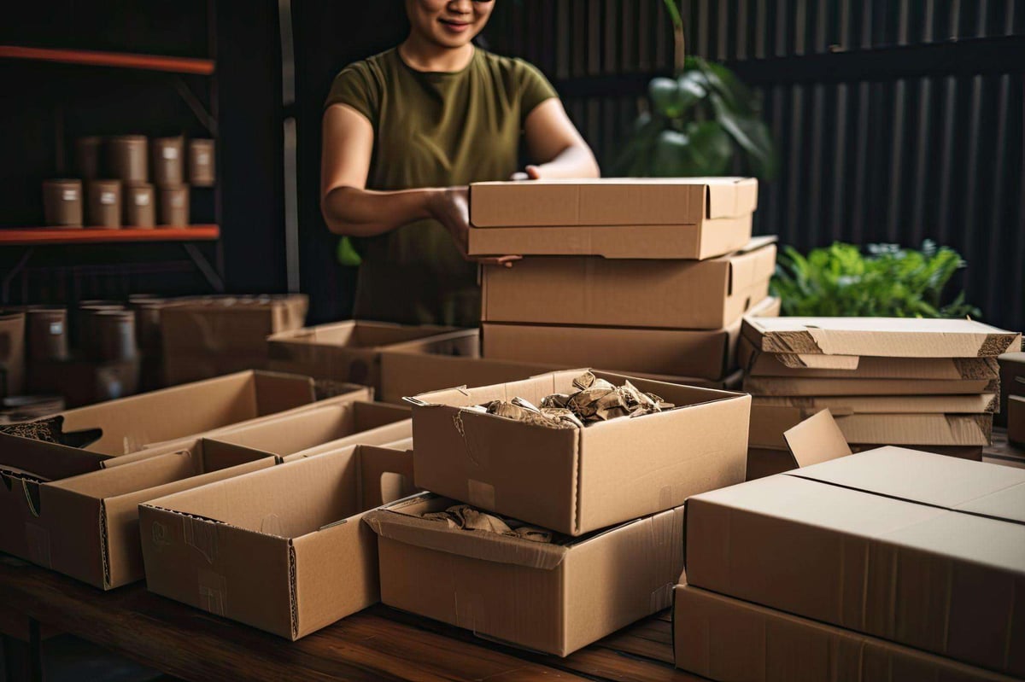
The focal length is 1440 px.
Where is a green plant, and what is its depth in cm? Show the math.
Location: (870, 282)
Edge pixels: (772, 281), (963, 293)
Apparent span = sqrt((963 - 772)^2 + (293 - 281)^2) = 191 px
True span: about 41.4 cm
Depth = focal length * true span / apparent span = 1440 * 41.4 / 191 = 312.1 cm
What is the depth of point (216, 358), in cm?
294.5
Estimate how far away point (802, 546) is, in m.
1.60
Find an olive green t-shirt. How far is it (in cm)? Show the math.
Location: (432, 157)
Edge pixels: (406, 323), (476, 48)
Apparent span = sqrt((476 - 406)^2 + (323 - 48)^2) = 284 px
True span: about 54.5 cm
Depth = focal length * true span / apparent span = 1440 * 54.5 / 284 = 276.3 cm
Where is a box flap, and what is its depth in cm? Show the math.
Location: (455, 538)
Edge pixels: (369, 513), (562, 560)
Apparent span = sqrt((562 - 369)^2 + (560 - 513)^2) = 199 px
True span: about 23.9 cm
Depth = focal length * true span / apparent span = 1440 * 23.9 / 199 = 172.9 cm
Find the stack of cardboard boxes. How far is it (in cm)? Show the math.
Location: (620, 273)
Edge pixels: (482, 271), (770, 273)
Apparent span = sqrt((770 - 482)^2 + (273 - 271)^2) = 288 px
True span: about 44.6 cm
Depth = focal length * true span / apparent span = 1440 * 44.6 / 288 = 223.0 cm
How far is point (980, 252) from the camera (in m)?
3.58
